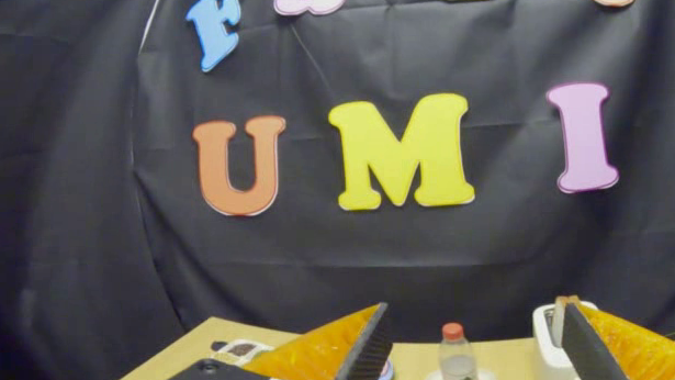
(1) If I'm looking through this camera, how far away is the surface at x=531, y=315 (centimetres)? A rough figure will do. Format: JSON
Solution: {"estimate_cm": 72}
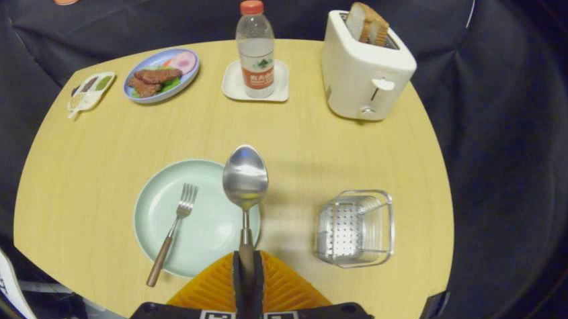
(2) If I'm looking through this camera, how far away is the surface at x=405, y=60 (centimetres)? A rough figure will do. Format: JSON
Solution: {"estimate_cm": 25}
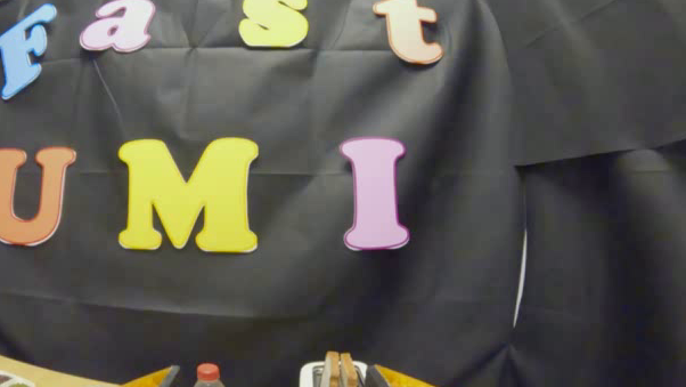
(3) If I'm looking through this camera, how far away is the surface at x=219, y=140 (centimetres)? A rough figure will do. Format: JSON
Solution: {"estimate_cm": 80}
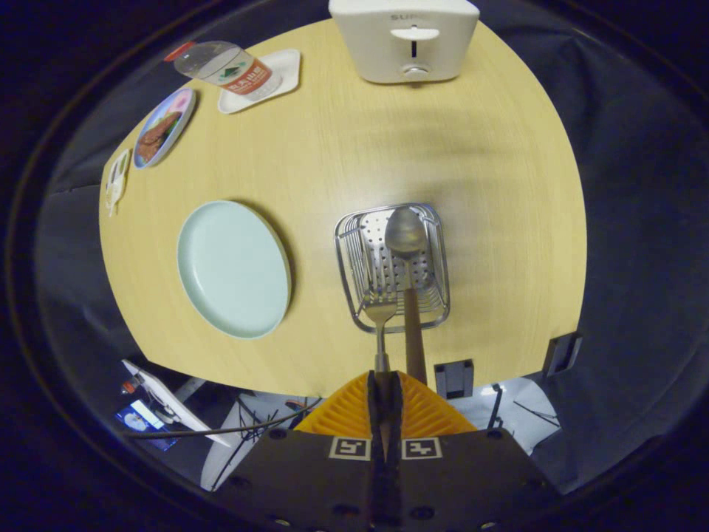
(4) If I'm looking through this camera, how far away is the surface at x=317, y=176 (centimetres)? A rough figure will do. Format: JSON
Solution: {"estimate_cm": 25}
